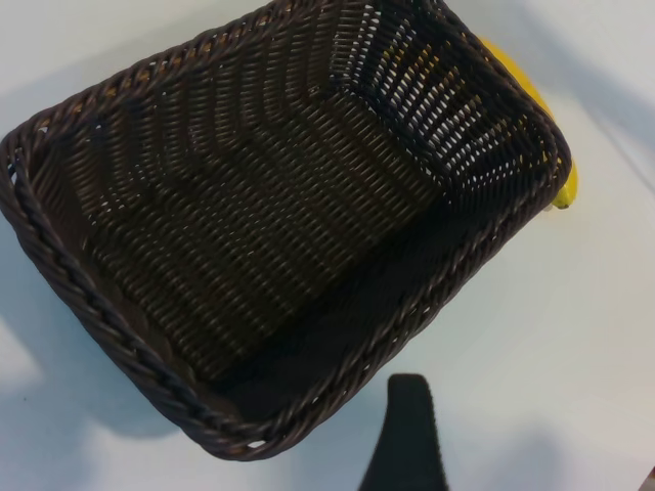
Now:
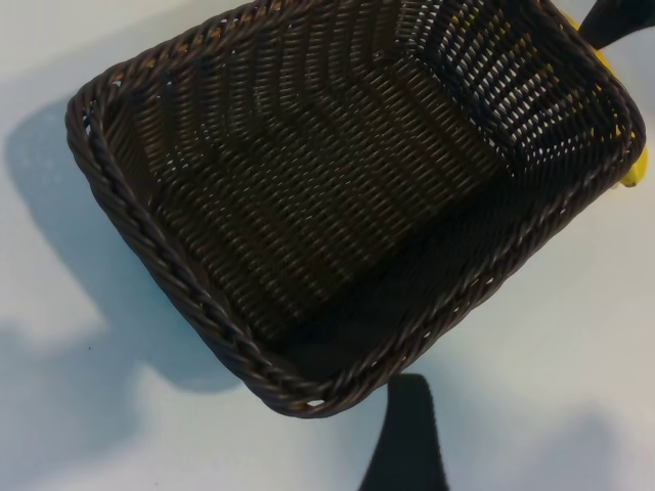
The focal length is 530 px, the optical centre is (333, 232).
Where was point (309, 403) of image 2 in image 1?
[250, 445]
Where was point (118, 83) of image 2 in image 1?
[44, 129]
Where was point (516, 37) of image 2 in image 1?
[444, 70]
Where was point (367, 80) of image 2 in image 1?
[305, 114]
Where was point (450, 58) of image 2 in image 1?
[384, 92]
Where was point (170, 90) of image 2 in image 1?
[100, 133]
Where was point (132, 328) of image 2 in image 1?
[69, 377]
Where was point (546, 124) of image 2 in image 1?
[477, 152]
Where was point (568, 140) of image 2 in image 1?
[499, 167]
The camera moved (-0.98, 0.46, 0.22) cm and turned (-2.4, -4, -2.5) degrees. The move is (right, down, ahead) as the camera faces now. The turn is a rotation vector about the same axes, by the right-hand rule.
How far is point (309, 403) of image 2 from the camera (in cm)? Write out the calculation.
Same point in image 1: (250, 445)
Lens distortion: small
Corrected for the turn = (250, 445) rotated by (2.4, 4, 2.5) degrees = (280, 415)
Disparity in x = 280 − 309 = -29 px
Pixels from centre = 280 − 333 = -53 px
Depth = (focal length × move right − pixels from centre × move ahead) ÷ disparity = (530 × (-0.98) − (-53) × 0.22) ÷ (-29) = (-519.4 − (-11.66)) ÷ (-29) = -507.74 ÷ (-29) = 17.5 cm
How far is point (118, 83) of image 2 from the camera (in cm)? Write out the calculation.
Same point in image 1: (44, 129)
Lens distortion: small
Corrected for the turn = (44, 129) rotated by (2.4, 4, 2.5) degrees = (93, 98)
Disparity in x = 93 − 118 = -25 px
Pixels from centre = 93 − 333 = -240 px
Depth = (focal length × move right − pixels from centre × move ahead) ÷ disparity = (530 × (-0.98) − (-240) × 0.22) ÷ (-25) = (-519.4 − (-52.8)) ÷ (-25) = -466.6 ÷ (-25) = 18.7 cm
